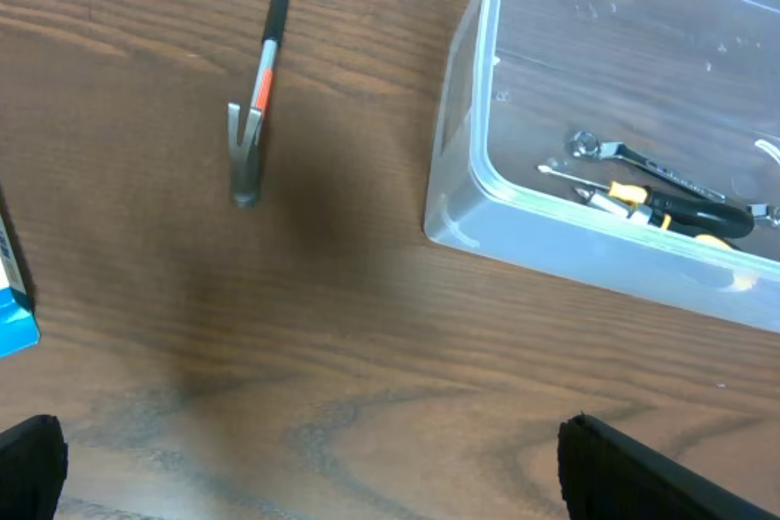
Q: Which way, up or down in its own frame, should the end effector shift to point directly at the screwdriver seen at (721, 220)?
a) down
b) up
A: a)
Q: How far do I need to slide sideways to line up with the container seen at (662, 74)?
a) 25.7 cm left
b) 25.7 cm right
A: b)
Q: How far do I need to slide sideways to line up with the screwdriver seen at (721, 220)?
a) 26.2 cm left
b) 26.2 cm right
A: b)
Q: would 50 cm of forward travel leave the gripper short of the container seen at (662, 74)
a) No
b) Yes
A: a)
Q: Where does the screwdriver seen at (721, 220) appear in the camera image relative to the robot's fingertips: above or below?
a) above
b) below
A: a)
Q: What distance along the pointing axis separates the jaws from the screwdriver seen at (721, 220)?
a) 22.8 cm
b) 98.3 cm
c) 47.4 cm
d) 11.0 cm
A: a)
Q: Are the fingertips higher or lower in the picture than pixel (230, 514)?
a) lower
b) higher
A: b)
